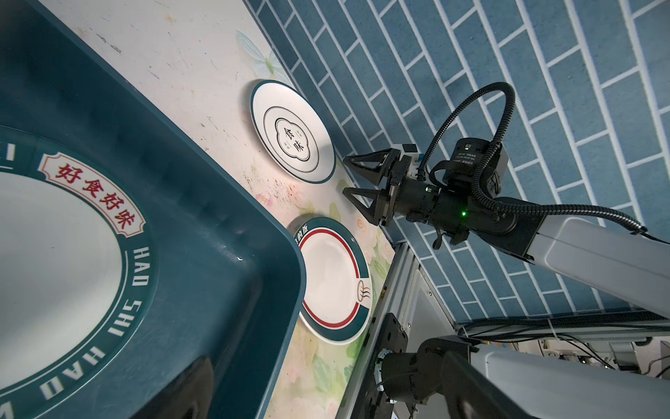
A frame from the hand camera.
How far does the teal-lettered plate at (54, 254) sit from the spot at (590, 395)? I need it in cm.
That's roughly 45.7 cm.
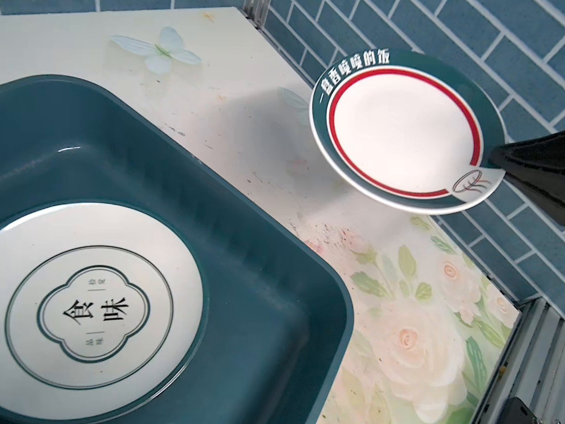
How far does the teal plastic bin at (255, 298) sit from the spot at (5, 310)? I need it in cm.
That's roughly 20.2 cm.
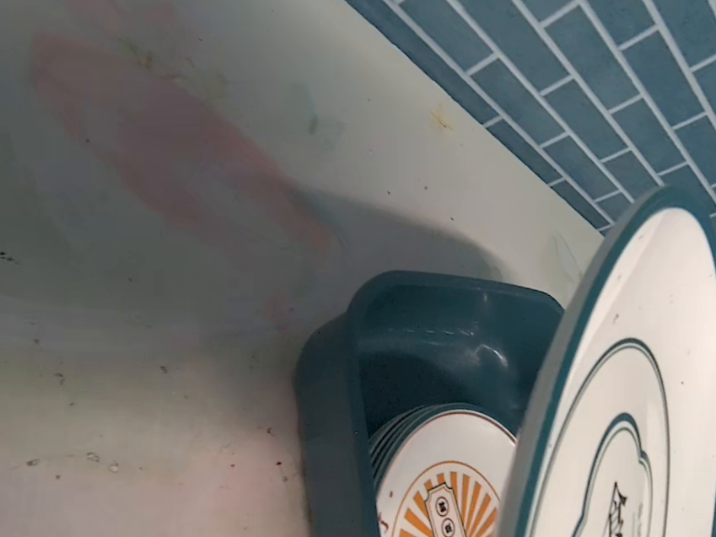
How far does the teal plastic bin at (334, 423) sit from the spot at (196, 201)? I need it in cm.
That's roughly 13.6 cm.
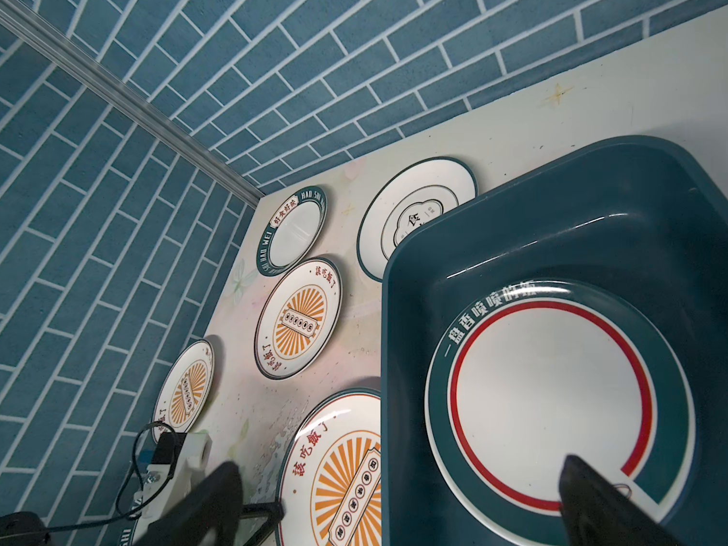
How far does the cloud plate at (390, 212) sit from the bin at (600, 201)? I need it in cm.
That's roughly 26.8 cm.
